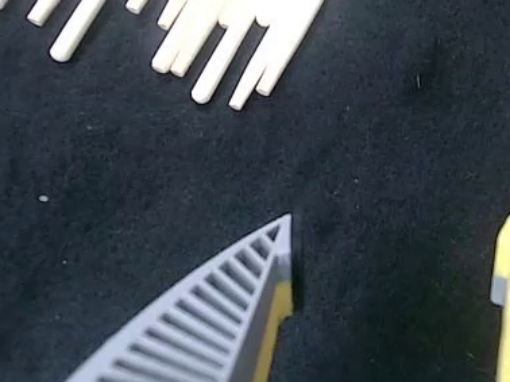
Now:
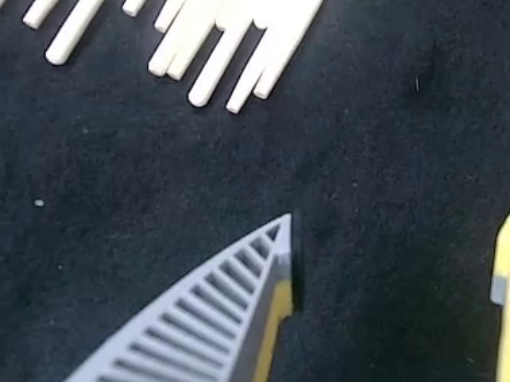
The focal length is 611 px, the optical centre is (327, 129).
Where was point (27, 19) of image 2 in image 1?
[31, 16]
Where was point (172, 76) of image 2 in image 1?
[175, 73]
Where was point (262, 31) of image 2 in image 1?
[264, 29]
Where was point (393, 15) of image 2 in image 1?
[394, 13]
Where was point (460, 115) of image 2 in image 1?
[461, 112]
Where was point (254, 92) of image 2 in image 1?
[256, 89]
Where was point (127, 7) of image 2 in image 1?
[130, 5]
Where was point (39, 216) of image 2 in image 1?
[44, 212]
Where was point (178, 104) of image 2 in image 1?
[181, 101]
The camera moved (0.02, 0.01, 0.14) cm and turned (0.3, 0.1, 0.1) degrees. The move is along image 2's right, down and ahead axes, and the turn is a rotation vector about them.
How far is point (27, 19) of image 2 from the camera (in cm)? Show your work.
Same point in image 1: (31, 16)
Lens distortion: small
With the camera's turn undone = (31, 16) rotated by (-0.3, -0.1, -0.1) degrees = (30, 20)
Parallax in x = 30 − 27 = 3 px, too small to triangulate
Depth ≈ 18.7 cm
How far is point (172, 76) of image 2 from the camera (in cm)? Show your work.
Same point in image 1: (175, 73)
Lens distortion: small
With the camera's turn undone = (175, 73) rotated by (-0.3, -0.1, -0.1) degrees = (174, 76)
Parallax in x = 174 − 172 = 2 px, too small to triangulate
Depth ≈ 18.5 cm
